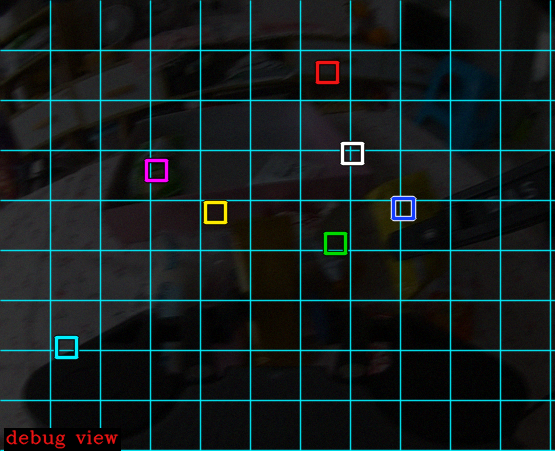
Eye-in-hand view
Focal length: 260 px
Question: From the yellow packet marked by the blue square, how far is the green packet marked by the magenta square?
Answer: Approximately 21.5 cm.

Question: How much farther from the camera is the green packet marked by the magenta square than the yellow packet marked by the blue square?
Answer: Approximately 7.9 cm.

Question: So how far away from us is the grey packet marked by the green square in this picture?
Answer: Approximately 16.0 cm.

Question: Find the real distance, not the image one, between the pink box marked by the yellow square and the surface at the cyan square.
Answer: Approximately 18.1 cm.

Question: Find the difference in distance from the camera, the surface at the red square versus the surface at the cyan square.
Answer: Approximately 81.6 cm.

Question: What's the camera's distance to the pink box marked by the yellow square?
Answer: Approximately 21.4 cm.

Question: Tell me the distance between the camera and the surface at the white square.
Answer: Approximately 25.0 cm.

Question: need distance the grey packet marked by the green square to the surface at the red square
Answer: Approximately 109.9 cm.

